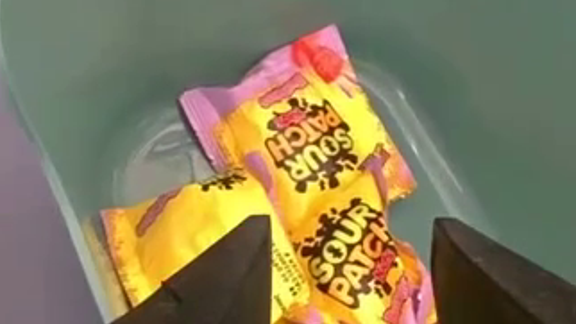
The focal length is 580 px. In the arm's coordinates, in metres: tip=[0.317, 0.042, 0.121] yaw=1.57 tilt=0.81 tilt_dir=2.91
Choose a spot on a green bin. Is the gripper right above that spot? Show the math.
Green bin: pixel (571, 136)
Going straight down, the gripper lands at: (253, 317)
Error right in the image ≈ 0.112 m
Error up in the image ≈ 0.063 m
Image right, in the arm's axes = (cos(yaw), sin(yaw)) = (cos(1.57), sin(1.57)) = (0.001, 1.000)
Image up, in the arm's axes = (-sin(yaw), cos(yaw)) = (-1.000, 0.001)
Move = error right * image right + error up * image up = 0.112 * (0.001, 1.000) + 0.063 * (-1.000, 0.001) = (-0.063, 0.112) m
Target = tip + move = (0.317, 0.042) + (-0.063, 0.112) = (0.254, 0.154) m
Length of the move = sqrt((-0.063)^2 + 0.112^2) = 0.129 m
Lined up (within 0.02 m)? 0.129 >= 0.02, so no
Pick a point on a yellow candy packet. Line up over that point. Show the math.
Yellow candy packet: pixel (288, 126)
Going straight down, the gripper lands at: (253, 317)
Error right in the image ≈ 0.009 m
Error up in the image ≈ 0.075 m
Image right, in the arm's axes = (cos(yaw), sin(yaw)) = (cos(1.57), sin(1.57)) = (0.001, 1.000)
Image up, in the arm's axes = (-sin(yaw), cos(yaw)) = (-1.000, 0.001)
Move = error right * image right + error up * image up = 0.009 * (0.001, 1.000) + 0.075 * (-1.000, 0.001) = (-0.075, 0.009) m
Target = tip + move = (0.317, 0.042) + (-0.075, 0.009) = (0.242, 0.051) m
Length of the move = sqrt((-0.075)^2 + 0.009^2) = 0.076 m
Lined up before moving (within 0.02 m)? 0.076 >= 0.02, so no
